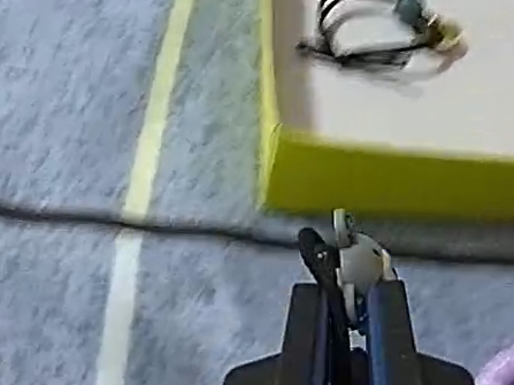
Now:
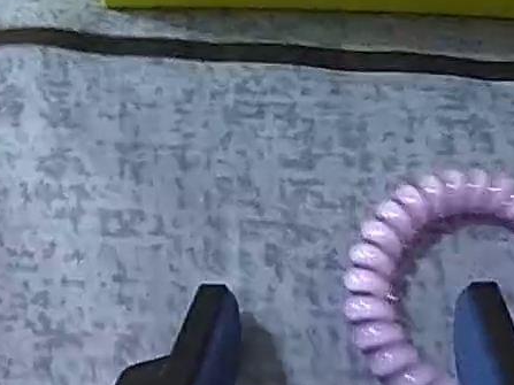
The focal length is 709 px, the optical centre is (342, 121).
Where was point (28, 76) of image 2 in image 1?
[215, 266]
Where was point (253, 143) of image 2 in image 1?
hidden
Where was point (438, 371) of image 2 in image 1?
out of view
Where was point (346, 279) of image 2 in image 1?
out of view
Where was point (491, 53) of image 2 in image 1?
out of view
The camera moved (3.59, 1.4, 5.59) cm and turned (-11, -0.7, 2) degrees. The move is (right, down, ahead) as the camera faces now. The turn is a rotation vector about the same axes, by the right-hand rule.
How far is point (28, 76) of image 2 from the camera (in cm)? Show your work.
Match in image 1: (215, 266)
Lens distortion: too large to triangulate
Depth ≈ 14.6 cm
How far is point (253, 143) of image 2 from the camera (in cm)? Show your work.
Match in image 1: hidden, so can't triangulate
Depth ≈ 14.7 cm
